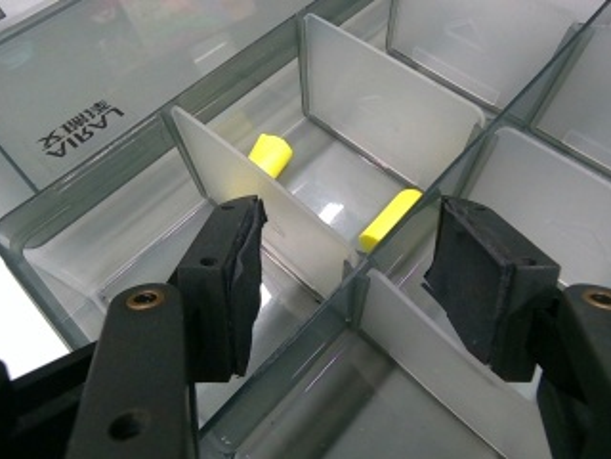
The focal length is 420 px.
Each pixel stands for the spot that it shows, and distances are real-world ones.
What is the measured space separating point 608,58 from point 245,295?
120 mm

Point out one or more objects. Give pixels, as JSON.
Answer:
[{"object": "divider", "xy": [270, 215]}]

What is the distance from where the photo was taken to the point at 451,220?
0.079 m

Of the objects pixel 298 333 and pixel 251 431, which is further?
pixel 251 431

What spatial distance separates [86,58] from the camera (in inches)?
6.99

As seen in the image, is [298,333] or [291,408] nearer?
[298,333]

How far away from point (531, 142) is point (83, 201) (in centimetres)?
11.0

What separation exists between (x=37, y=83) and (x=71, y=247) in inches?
3.24

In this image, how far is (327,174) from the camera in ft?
0.470

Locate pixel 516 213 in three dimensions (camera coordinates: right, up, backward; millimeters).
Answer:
(58, 4, -112)

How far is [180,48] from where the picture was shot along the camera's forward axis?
0.581 feet

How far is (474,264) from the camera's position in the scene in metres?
0.070

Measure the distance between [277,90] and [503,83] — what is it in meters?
0.082

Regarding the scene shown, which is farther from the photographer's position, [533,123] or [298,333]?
[533,123]

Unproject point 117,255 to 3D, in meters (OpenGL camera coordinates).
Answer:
(-0.059, -0.008, -0.133)

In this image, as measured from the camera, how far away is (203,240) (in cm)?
7.0

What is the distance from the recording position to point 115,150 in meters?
0.104

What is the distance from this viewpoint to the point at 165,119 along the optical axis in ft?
0.353
